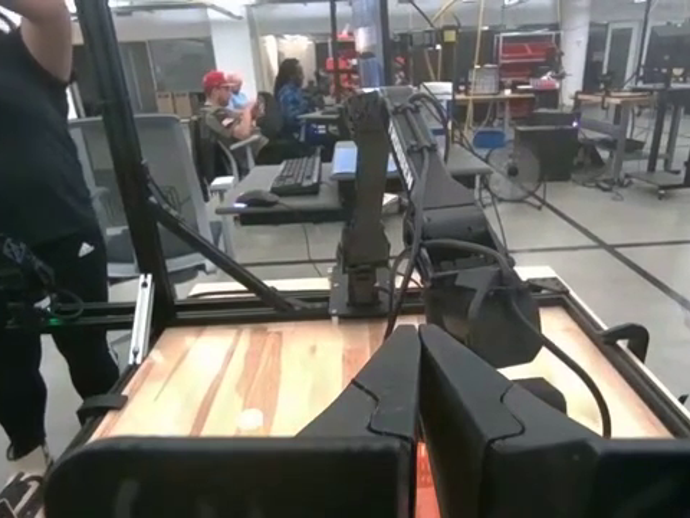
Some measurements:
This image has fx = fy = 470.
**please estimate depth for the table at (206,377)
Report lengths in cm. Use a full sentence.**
The distance from the camera to the table at (206,377) is 71.2 centimeters.

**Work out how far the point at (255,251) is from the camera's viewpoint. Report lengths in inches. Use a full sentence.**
Looking through the camera, the point at (255,251) is about 135.8 inches away.

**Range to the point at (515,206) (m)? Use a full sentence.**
The z-distance from the camera to the point at (515,206) is 4.240 meters.

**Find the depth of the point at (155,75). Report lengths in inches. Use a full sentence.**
Measured from the camera, the point at (155,75) is 167.7 inches away.

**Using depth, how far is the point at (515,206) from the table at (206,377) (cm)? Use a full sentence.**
The direct distance between the point at (515,206) and the table at (206,377) works out to 401.0 centimeters.

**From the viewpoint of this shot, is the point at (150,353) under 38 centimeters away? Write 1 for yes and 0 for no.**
0

